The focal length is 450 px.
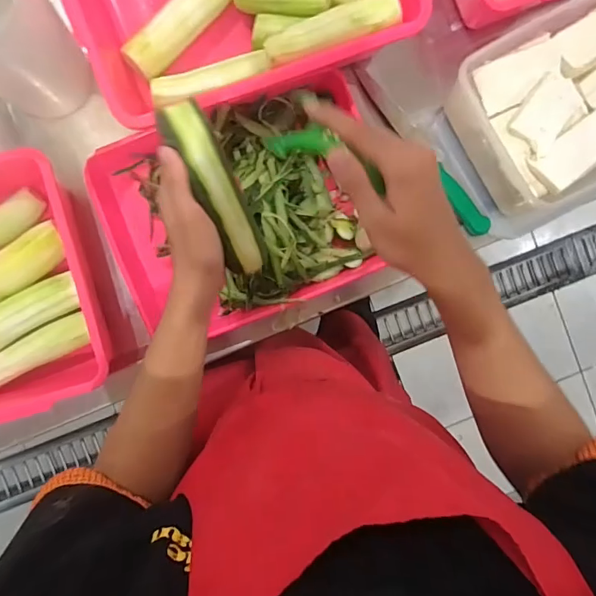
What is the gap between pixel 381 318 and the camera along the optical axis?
1514mm

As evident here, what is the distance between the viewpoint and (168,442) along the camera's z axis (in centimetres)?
40.4

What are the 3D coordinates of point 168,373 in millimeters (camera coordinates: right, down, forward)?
(-116, 68, 401)

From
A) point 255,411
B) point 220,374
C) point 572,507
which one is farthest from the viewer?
point 220,374

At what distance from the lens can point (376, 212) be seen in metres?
0.333

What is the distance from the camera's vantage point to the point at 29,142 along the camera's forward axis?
0.598m

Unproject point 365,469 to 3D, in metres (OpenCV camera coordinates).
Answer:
(0.044, 0.110, 0.289)

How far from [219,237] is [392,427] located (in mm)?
218

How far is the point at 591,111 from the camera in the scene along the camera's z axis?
582 mm

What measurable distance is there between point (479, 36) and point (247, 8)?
33.8 centimetres

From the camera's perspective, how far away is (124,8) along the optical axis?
2.005 ft

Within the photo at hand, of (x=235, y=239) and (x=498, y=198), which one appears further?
(x=498, y=198)

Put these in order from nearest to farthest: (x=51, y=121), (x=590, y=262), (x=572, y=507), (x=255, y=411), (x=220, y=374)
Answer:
(x=572, y=507)
(x=255, y=411)
(x=220, y=374)
(x=51, y=121)
(x=590, y=262)

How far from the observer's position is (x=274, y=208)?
0.559 m

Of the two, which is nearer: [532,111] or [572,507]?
[572,507]

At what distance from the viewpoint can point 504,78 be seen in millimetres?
582

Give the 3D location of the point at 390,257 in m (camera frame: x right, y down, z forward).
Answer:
(0.072, -0.032, 0.347)

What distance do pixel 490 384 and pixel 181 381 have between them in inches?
10.63

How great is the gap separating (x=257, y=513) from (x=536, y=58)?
25.06 inches

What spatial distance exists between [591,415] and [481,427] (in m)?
1.465

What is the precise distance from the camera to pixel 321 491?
278 mm

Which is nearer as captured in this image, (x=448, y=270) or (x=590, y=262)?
(x=448, y=270)

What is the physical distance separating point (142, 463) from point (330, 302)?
33.7 centimetres
